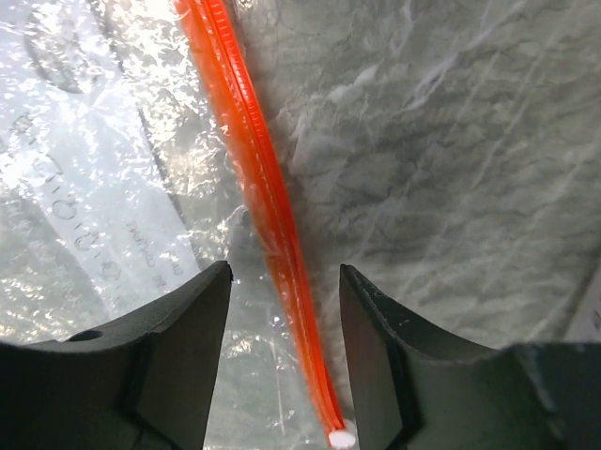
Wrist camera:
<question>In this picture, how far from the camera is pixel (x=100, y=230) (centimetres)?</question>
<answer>15.4</answer>
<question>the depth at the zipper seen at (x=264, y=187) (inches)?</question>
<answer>5.6</answer>
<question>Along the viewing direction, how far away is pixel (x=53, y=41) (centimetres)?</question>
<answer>11.9</answer>
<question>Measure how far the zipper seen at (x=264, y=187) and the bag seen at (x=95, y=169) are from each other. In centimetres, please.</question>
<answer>6.6</answer>
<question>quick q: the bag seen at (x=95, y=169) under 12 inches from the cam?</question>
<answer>yep</answer>
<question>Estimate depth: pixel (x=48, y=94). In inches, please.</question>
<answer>5.0</answer>
